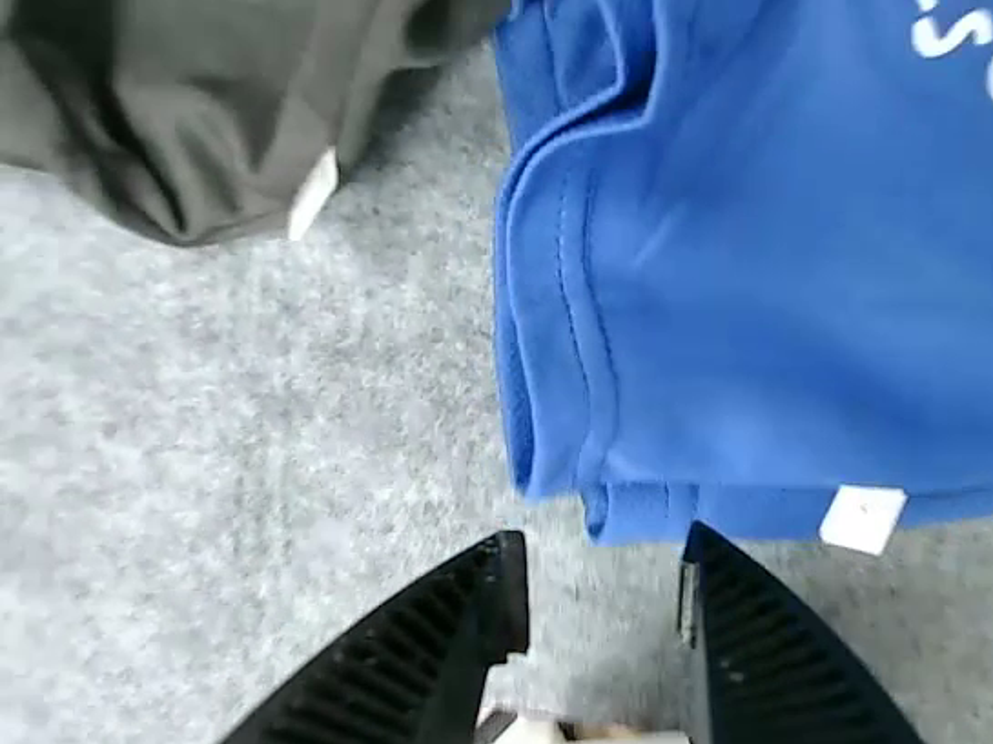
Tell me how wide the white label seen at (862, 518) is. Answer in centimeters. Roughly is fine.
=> I'd put it at 2 cm.
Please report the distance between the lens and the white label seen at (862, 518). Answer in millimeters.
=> The depth is 203 mm.
